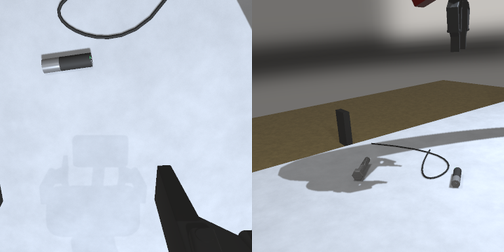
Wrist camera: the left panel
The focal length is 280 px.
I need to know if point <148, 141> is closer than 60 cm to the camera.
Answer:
yes
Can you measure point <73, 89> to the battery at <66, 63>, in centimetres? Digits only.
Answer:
4.4
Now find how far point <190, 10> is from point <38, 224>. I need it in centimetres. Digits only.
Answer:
40.9
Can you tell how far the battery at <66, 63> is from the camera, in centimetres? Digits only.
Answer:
35.5
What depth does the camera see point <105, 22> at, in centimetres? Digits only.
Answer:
35.6
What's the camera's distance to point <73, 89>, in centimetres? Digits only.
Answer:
38.7
